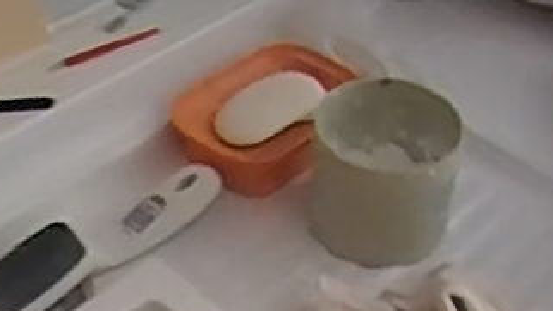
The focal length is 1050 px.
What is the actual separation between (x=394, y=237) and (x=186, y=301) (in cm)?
13.8

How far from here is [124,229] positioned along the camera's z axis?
0.687 meters

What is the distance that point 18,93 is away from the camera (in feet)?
2.287

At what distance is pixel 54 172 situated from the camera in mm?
677

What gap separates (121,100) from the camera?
0.710 metres

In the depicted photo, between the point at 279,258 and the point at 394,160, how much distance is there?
137 millimetres

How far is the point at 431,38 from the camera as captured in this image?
0.853 metres

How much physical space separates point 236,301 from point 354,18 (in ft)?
0.912

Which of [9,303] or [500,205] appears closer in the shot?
[9,303]

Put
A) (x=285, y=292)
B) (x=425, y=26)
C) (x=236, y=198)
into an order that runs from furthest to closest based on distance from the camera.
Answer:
(x=425, y=26) > (x=236, y=198) > (x=285, y=292)

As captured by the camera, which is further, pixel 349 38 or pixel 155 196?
pixel 349 38

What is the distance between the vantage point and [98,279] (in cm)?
67.4

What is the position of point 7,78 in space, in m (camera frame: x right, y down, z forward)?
(-0.176, -0.051, 0.699)

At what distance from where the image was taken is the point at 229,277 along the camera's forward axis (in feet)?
2.173

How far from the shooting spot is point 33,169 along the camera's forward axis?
0.674 metres

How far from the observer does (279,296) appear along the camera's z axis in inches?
25.23

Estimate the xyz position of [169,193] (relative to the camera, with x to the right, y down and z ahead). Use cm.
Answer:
(-7.1, 2.5, 70.6)

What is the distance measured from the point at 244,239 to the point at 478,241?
0.160 meters

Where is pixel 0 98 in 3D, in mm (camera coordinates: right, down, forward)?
(-180, -37, 698)

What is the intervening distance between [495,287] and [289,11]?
1.018 feet

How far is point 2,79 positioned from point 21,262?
12.5 cm

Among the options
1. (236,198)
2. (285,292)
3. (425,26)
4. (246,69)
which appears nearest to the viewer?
(285,292)

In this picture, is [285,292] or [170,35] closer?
[285,292]
